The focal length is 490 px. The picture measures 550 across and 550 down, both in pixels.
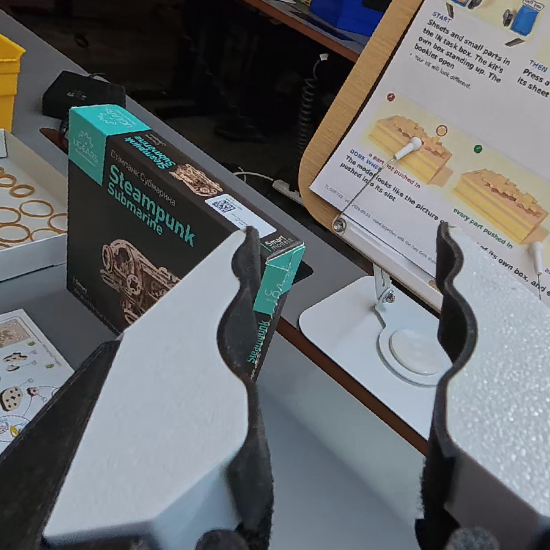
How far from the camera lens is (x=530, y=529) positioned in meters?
0.058

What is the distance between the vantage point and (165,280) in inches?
14.15

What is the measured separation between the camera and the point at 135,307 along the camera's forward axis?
0.401 m

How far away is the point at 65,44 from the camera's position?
9.524 ft

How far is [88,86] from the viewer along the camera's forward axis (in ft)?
2.418

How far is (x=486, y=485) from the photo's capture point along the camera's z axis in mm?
63

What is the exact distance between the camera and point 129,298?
15.80 inches

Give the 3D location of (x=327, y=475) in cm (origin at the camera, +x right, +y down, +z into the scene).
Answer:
(4.4, 15.7, 38.3)

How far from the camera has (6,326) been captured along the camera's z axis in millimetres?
419

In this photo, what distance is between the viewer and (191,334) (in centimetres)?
9.7
